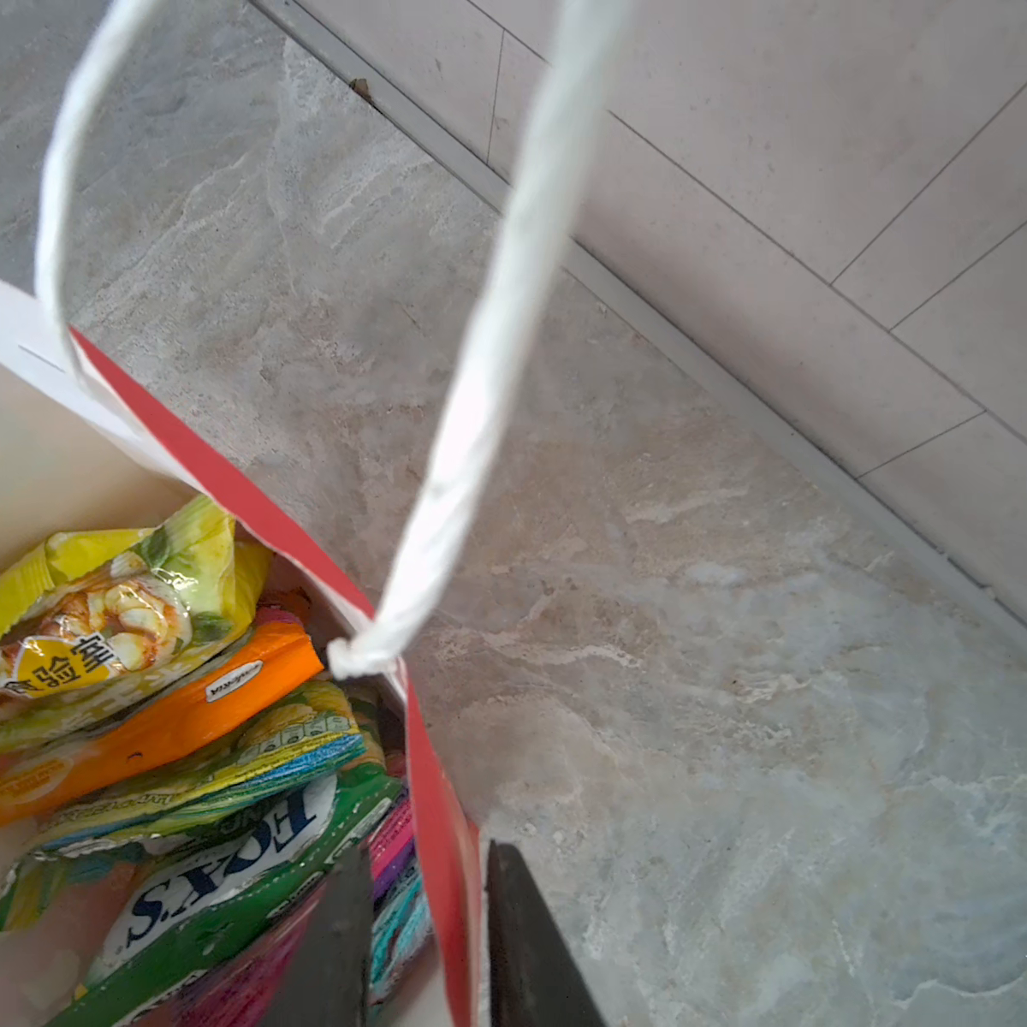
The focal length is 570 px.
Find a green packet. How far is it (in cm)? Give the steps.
Pixel: (213, 896)
Edges: (187, 847), (249, 944)
Size in the image = sqrt((249 - 187)^2 + (944 - 847)^2) = 115 px
True size ≈ 4.1 cm
Distance = focal length * true size / size in the image = 570 * 4.1 / 115 = 20.3 cm
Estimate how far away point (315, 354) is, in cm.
38.9
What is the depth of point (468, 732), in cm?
33.7
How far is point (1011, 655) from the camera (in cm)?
34.2
